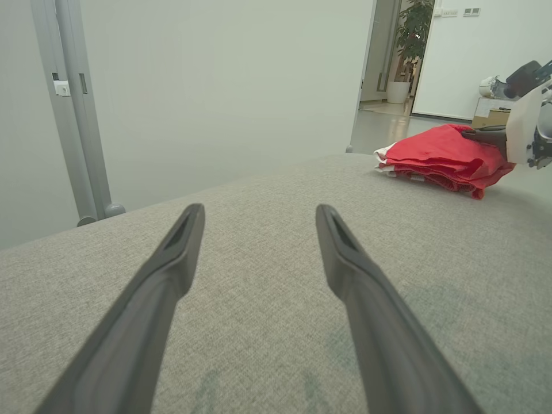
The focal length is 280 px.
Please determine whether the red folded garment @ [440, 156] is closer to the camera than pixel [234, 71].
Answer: Yes
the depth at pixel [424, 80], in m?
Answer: 3.581m
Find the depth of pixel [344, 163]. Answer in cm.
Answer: 51.4cm
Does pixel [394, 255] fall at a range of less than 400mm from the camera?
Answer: Yes
